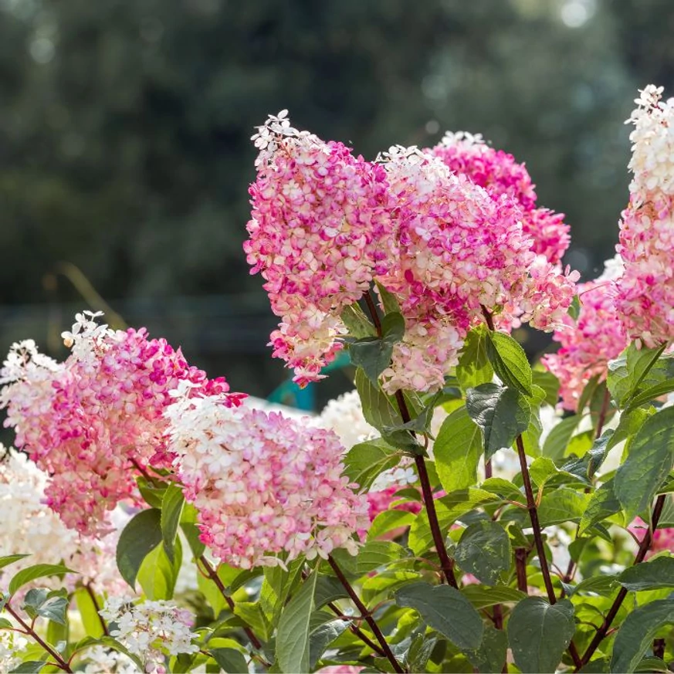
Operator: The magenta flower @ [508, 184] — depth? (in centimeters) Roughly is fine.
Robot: ~166 centimeters
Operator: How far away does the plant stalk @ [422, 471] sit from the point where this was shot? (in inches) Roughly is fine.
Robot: ~55 inches
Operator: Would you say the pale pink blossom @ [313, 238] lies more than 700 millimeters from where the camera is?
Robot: yes
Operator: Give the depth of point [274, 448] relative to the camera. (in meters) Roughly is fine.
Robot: ~1.29 meters
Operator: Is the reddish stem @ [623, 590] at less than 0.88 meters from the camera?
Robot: no
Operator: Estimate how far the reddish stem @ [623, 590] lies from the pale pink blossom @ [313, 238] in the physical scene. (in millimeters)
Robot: ~356 millimeters
